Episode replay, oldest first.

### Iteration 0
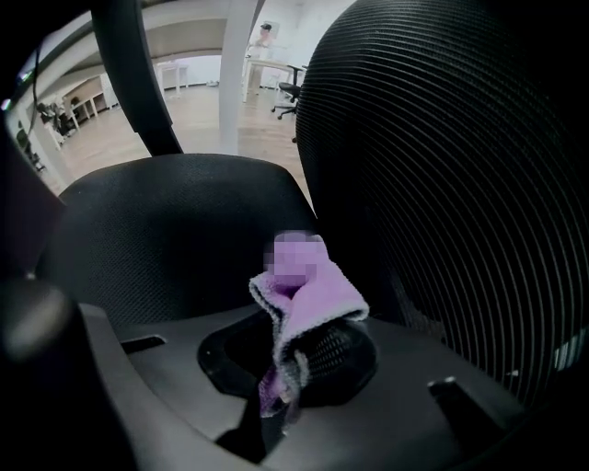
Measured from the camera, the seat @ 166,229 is 3.8 inches away.

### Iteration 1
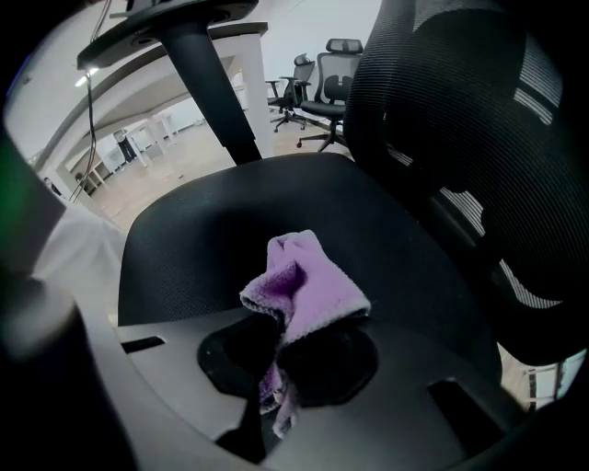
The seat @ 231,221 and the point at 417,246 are 9.0 inches apart.
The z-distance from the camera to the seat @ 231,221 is 5.9 inches.
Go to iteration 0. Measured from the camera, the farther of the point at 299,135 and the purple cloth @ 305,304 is the point at 299,135.

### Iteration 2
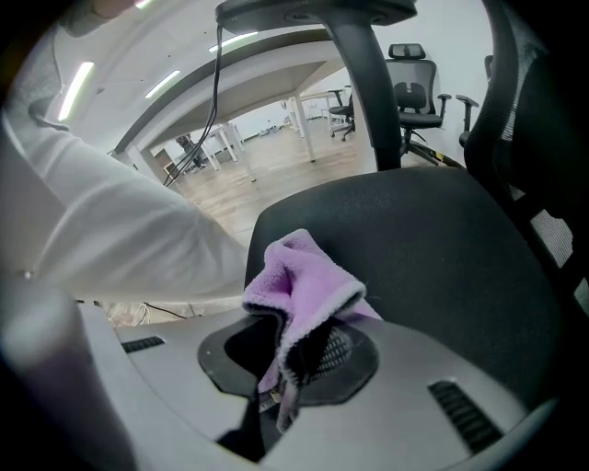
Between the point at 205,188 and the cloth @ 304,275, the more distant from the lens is the point at 205,188.
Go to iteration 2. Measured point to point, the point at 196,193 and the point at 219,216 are 51.7 inches apart.
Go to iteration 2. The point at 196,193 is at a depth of 79.9 inches.
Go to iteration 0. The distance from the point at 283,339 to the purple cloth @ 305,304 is 1.0 inches.
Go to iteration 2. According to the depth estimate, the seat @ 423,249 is 4.3 inches from the camera.
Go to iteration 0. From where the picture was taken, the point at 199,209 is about 4.5 inches away.
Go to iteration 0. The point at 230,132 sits 12.6 inches from the camera.
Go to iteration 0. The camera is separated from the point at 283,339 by 2.8 inches.
